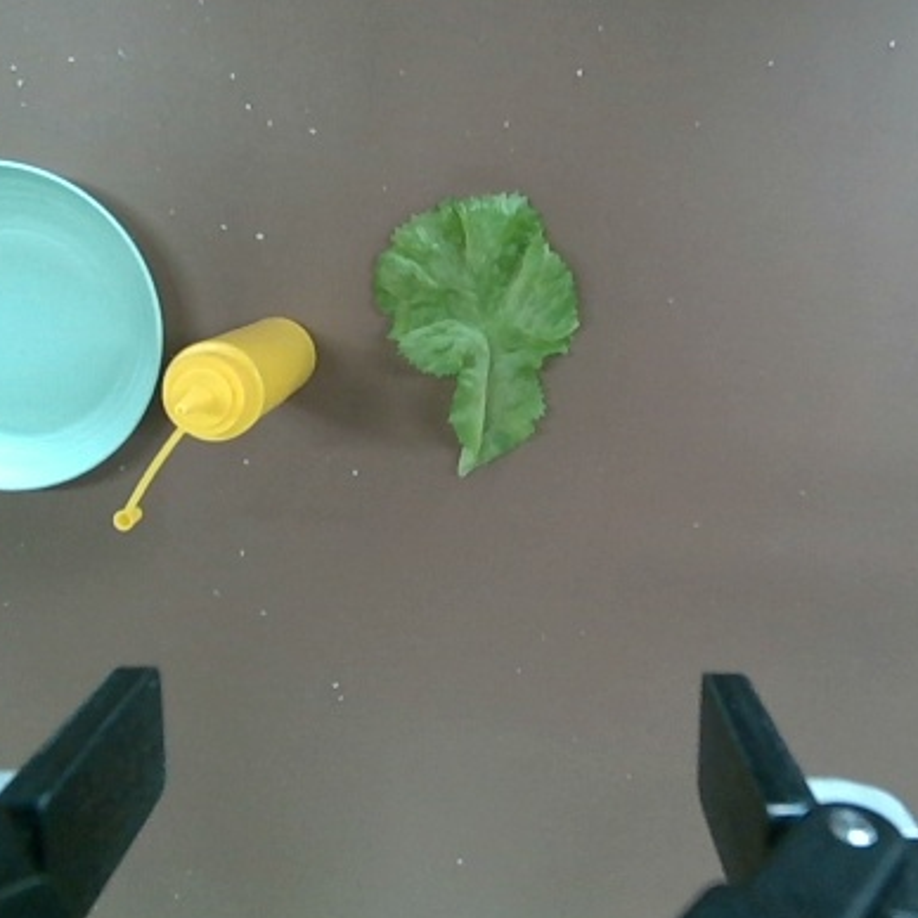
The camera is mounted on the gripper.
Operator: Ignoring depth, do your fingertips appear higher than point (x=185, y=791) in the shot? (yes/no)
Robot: Yes.
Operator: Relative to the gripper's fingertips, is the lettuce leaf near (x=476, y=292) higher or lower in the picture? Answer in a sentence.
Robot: In the picture, the lettuce leaf near (x=476, y=292) appears higher than the gripper's fingertips.
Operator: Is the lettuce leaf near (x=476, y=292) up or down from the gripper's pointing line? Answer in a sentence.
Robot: For pointing at the lettuce leaf near (x=476, y=292), the required vertical shift in the end effector's frame is up.
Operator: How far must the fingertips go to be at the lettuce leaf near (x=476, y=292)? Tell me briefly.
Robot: Something like 40.3 centimetres.
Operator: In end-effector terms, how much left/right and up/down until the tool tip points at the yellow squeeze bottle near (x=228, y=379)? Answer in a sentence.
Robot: Translate 11.1 centimetres to the left and 2.2 centimetres up.
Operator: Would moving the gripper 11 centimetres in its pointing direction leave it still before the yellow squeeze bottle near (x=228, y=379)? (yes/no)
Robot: Yes
